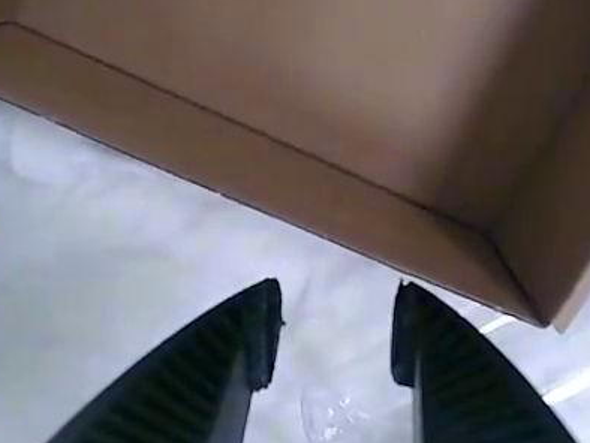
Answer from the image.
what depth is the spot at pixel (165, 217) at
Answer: 199 millimeters
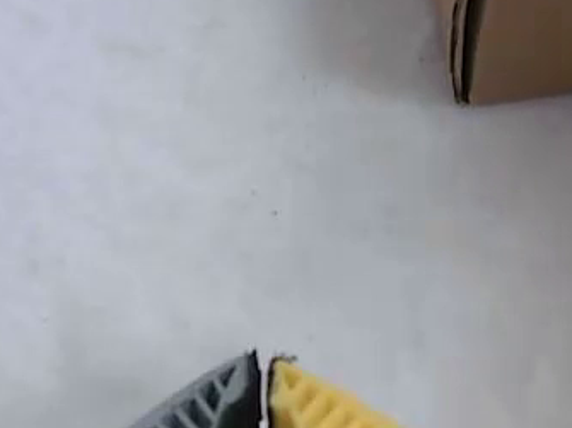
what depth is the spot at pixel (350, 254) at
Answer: 174 millimeters
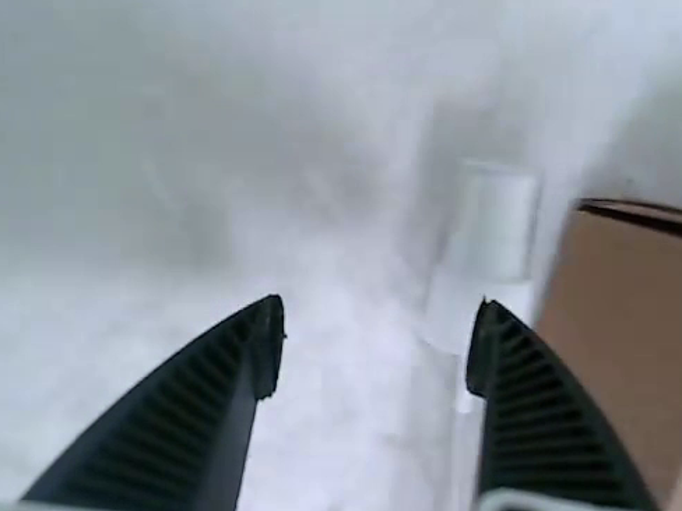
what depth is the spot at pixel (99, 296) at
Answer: 141 millimeters
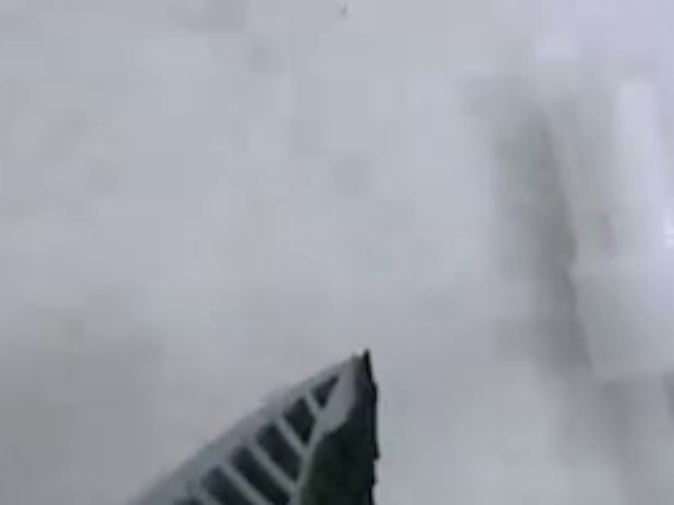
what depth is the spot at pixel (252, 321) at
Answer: 173 millimeters
